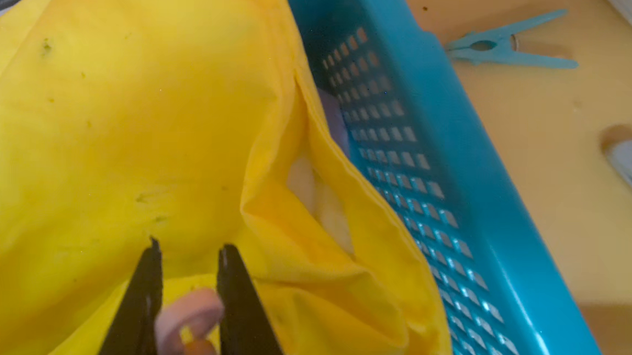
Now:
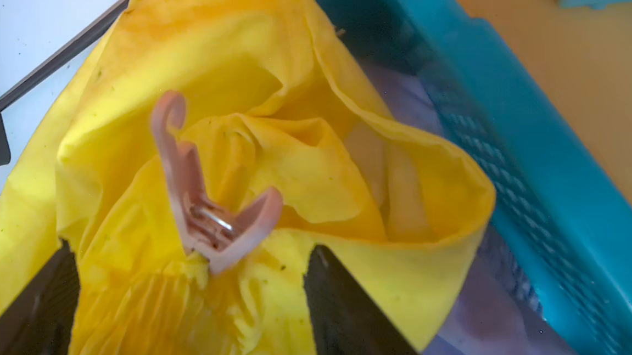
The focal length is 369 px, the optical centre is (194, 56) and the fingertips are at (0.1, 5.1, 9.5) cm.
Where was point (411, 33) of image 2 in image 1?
[359, 44]
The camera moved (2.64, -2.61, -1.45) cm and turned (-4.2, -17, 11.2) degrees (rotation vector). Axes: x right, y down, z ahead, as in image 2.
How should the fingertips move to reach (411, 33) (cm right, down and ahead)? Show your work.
Match in image 1: (359, 44)
Lens distortion: small
Without the rotation = (359, 44) rotated by (4.2, 17, -11.2) degrees = (507, -40)
Disparity in x = 507 - 411 = 96 px
Pixels from centre = 507 - 194 = 313 px
Depth = (focal length * move right - pixels from centre * move ahead) / disparity = (369 * 2.64 - 313 * (-1.45)) / 96 = (974.16 - (-453.85)) / 96 = 1428.01 / 96 = 14.9 cm
Right of the camera = (x - centre x) * depth / focal length = (411 - 194) * 14.9 / 369 = 8.8 cm
Down from the camera = (y - centre y) * depth / focal length = (33 - 56) * 14.9 / 369 = -0.9 cm
From the fingertips = (right, down, depth) - fingertips = (8.8, -0.9, 14.9) - (0.1, 5.1, 9.5) = (8.7, -6.0, 5.4) cm
Between the fingers? no
